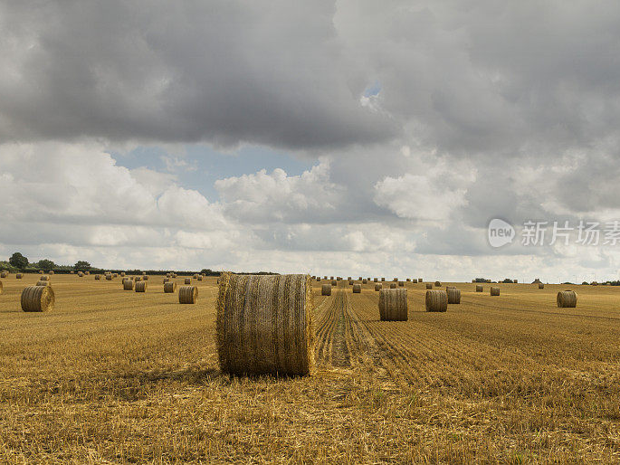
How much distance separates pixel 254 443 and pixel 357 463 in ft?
4.71

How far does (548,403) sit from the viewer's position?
8397mm

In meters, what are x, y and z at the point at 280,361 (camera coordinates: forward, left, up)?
(10.19, 0.61, -2.69)

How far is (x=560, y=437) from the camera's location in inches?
265

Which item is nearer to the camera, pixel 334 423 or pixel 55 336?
pixel 334 423

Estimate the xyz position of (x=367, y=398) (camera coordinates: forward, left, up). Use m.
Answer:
(8.54, -1.00, -2.91)

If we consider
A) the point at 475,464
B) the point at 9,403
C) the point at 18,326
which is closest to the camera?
the point at 475,464

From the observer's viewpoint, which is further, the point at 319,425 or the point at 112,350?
the point at 112,350

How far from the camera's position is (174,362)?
1179 centimetres

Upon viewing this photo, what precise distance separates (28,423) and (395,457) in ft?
17.6

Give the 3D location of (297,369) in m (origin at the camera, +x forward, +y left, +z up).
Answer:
(10.26, 0.26, -2.88)

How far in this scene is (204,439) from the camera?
662 cm

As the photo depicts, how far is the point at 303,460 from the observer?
5848mm

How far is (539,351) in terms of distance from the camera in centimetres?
1355

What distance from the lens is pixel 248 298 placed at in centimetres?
1050

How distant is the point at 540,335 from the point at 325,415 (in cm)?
1276

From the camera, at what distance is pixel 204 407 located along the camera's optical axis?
25.8 ft

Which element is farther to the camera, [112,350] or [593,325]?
[593,325]

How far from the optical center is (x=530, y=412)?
7.85 metres

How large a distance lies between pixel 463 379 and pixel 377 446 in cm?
438

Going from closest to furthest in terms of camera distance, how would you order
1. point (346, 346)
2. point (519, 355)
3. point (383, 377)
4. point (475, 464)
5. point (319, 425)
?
point (475, 464), point (319, 425), point (383, 377), point (519, 355), point (346, 346)

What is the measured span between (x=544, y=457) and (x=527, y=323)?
17.8 m

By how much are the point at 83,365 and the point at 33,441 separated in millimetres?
5177
